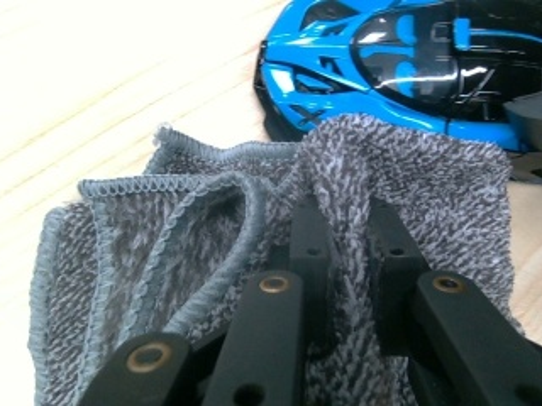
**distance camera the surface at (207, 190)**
Estimated at 3.5 inches.

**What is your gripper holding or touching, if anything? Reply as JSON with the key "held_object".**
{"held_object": "grey cloth"}

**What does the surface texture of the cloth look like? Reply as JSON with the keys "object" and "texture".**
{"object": "cloth", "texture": "fuzzy and speckled in light and dark tones"}

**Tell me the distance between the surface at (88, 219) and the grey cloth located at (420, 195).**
Just about 3.3 inches.

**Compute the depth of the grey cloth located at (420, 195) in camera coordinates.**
Estimated at 3.5 inches.

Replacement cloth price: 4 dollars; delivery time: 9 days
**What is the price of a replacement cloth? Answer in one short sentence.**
A replacement cloth costs 4 dollars.

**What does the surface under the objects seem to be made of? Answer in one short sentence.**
It seems to be made of light-coloured wood.

